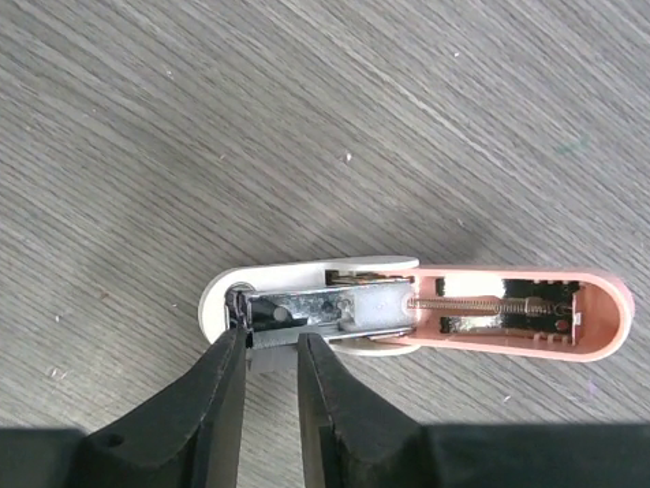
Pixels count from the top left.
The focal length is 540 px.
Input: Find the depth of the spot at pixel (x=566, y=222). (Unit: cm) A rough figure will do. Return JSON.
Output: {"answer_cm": 20}
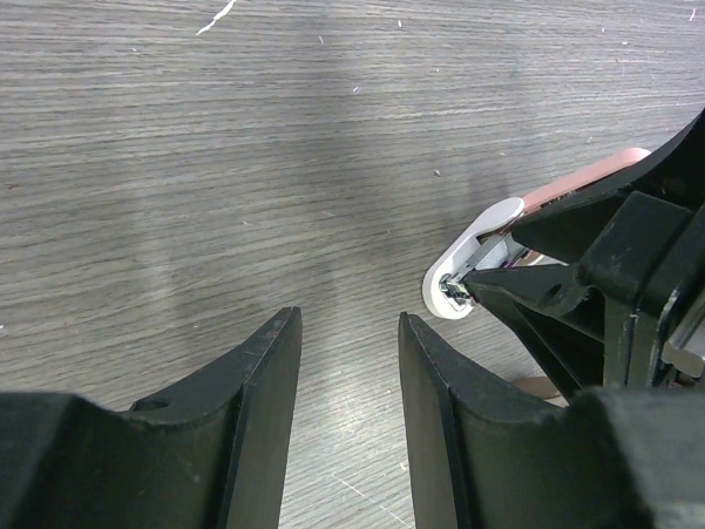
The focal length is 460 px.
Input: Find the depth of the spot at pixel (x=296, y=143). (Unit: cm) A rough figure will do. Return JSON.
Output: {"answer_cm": 19}
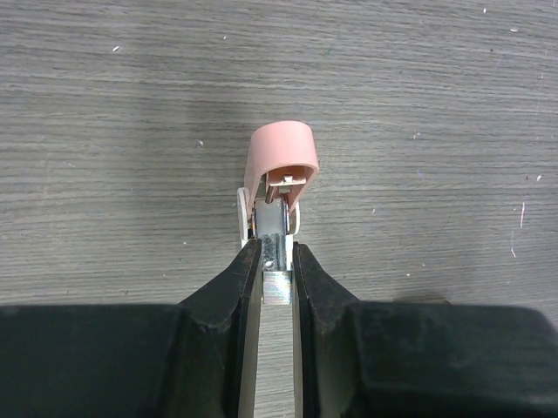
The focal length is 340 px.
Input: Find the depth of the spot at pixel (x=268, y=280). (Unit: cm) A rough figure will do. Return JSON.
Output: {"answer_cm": 15}
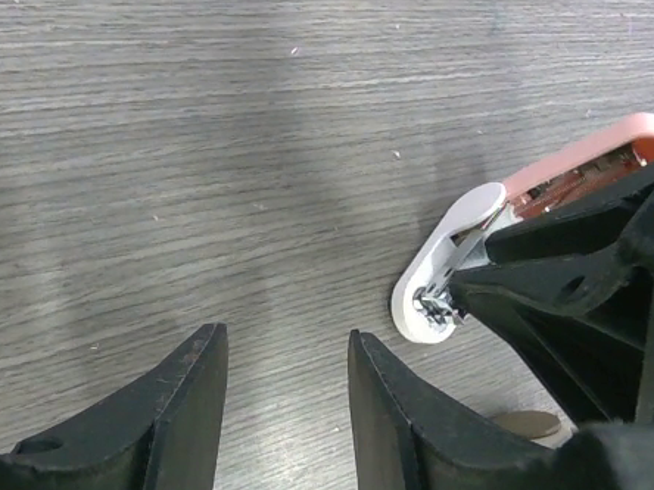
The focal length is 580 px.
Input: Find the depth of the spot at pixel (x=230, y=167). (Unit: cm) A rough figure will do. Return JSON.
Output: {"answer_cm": 19}
